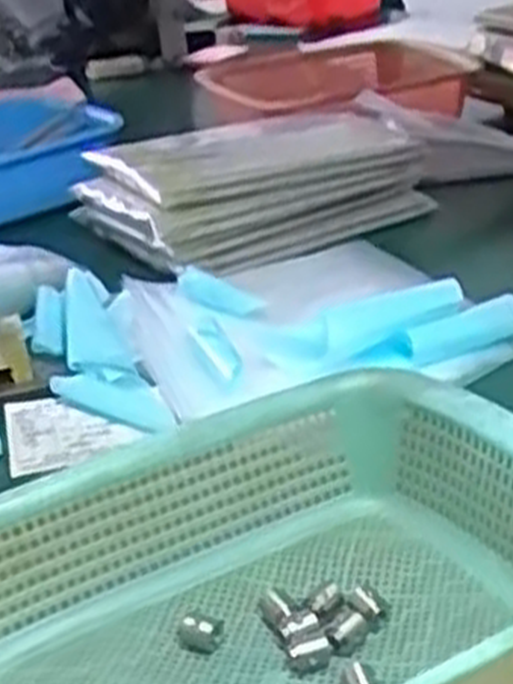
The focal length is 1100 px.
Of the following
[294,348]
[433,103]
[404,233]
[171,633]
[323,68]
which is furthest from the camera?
[323,68]

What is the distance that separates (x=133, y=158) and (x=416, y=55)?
17.73 inches

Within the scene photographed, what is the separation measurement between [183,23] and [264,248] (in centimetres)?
73.7

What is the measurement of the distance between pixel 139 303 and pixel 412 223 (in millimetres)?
280

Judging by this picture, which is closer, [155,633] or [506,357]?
[155,633]

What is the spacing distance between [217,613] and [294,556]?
0.055m

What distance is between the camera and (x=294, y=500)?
57.3cm

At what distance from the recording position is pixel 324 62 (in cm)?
134.0

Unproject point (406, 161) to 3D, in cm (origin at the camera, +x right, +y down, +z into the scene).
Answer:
(13.1, -15.6, 97.9)

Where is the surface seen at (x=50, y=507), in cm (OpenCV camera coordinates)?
(-9.5, 7.6, 50.7)

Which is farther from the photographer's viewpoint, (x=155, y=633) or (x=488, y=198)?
(x=488, y=198)

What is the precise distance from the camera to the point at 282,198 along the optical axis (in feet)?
3.069

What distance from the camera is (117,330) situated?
828 mm

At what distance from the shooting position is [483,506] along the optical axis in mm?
527

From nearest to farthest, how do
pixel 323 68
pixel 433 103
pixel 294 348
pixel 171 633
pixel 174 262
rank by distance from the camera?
1. pixel 171 633
2. pixel 294 348
3. pixel 174 262
4. pixel 433 103
5. pixel 323 68

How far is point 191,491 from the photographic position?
21.48 inches

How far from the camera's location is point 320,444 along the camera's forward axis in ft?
1.874

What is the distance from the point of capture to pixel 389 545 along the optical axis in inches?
21.64

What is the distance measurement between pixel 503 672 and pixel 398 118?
0.695m

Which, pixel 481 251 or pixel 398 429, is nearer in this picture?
pixel 398 429

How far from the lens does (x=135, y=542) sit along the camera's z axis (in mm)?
538

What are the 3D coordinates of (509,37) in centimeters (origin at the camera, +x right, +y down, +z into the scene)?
(26.5, -31.7, 118.8)

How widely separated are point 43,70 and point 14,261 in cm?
74.4
